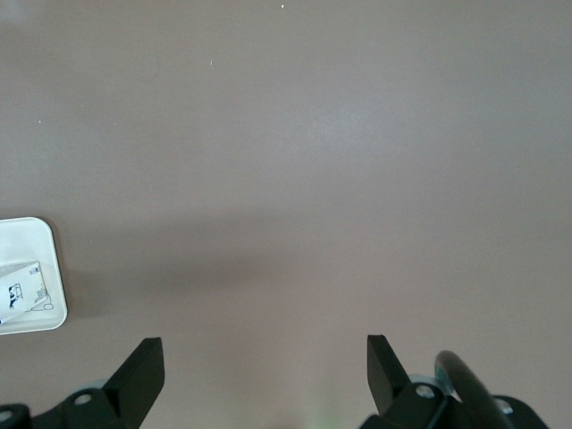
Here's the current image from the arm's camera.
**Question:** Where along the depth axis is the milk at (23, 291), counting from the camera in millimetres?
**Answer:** 611 mm.

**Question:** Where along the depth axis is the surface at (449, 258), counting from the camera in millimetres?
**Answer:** 663 mm.

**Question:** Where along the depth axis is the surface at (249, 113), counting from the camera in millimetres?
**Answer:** 618 mm.

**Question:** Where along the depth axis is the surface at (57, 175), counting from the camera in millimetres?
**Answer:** 630 mm.

